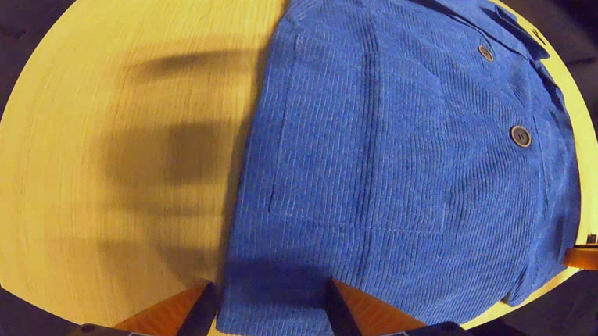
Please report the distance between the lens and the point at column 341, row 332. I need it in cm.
9.9 cm
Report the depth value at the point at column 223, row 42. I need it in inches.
6.4 in
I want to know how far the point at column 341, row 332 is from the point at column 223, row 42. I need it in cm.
22.7 cm
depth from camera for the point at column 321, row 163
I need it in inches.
5.9 in
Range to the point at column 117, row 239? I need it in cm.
13.5 cm
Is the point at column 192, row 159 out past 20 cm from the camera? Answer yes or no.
No
